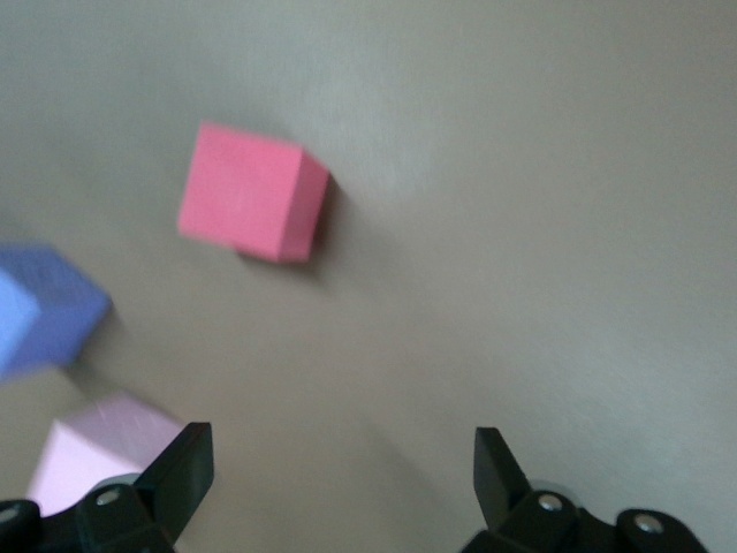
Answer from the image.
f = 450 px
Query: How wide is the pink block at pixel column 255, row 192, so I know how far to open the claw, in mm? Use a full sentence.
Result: Measured across, the pink block at pixel column 255, row 192 comes to 77 millimetres.
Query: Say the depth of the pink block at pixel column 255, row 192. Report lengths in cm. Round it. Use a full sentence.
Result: From the lens, the pink block at pixel column 255, row 192 is about 24 centimetres away.
